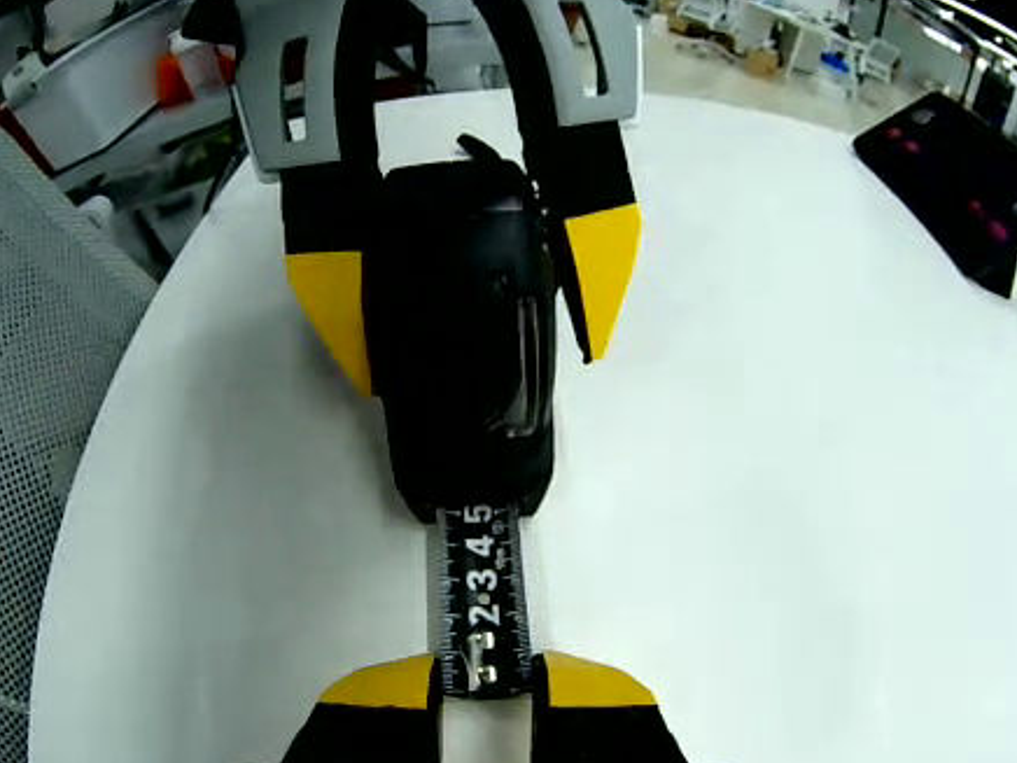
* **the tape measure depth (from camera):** 13.0 centimetres
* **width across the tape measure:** 2.2 centimetres
